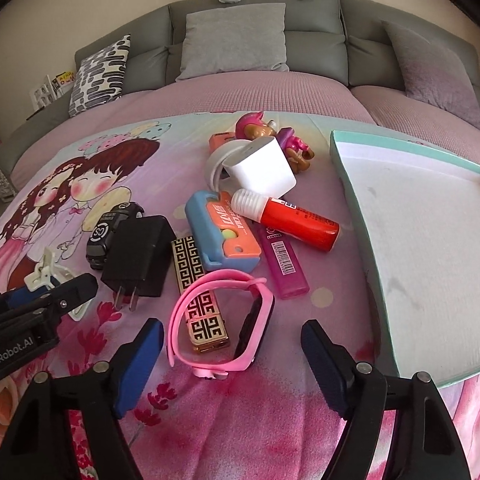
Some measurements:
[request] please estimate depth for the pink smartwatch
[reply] The depth is 106 mm.
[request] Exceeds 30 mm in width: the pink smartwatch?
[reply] yep
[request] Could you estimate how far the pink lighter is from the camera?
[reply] 135 mm from the camera.
